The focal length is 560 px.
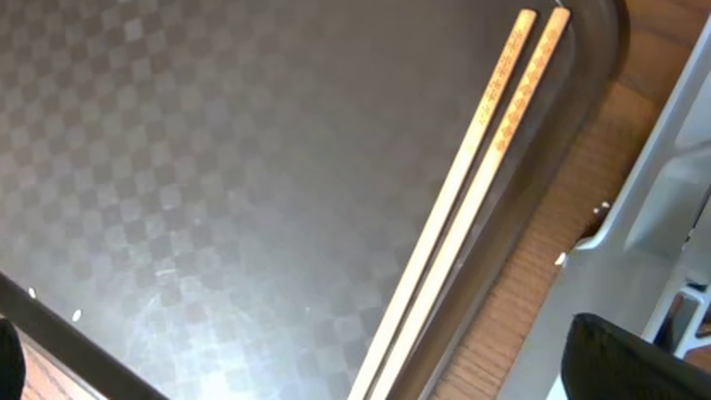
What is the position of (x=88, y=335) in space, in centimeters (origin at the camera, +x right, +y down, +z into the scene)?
(-14.6, 7.5, 29.4)

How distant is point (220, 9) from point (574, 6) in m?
0.18

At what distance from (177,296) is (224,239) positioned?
3.9cm

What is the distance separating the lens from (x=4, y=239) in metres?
0.30

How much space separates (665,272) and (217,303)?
0.20 m

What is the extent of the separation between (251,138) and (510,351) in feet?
0.53

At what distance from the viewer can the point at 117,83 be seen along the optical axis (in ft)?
0.98

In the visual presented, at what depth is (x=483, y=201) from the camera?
0.884ft

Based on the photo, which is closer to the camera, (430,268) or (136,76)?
(430,268)

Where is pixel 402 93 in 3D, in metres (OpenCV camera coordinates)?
(0.023, -0.053, 0.278)

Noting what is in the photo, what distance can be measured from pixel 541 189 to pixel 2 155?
29.8cm

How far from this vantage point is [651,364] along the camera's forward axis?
8.3cm

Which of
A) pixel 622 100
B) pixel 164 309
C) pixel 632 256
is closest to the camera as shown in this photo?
pixel 632 256

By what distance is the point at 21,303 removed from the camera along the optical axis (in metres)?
0.30

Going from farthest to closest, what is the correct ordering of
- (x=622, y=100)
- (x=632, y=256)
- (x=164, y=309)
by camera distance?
(x=164, y=309) → (x=622, y=100) → (x=632, y=256)

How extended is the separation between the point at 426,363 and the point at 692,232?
0.434 ft

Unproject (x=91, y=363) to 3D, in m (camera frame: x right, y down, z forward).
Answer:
(-0.142, 0.088, 0.289)

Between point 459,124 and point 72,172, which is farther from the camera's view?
point 72,172

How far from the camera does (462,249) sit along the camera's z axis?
270mm

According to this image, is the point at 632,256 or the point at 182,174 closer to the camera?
the point at 632,256

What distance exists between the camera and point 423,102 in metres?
0.28

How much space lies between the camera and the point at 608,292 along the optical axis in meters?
0.21

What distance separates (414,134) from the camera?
0.907ft
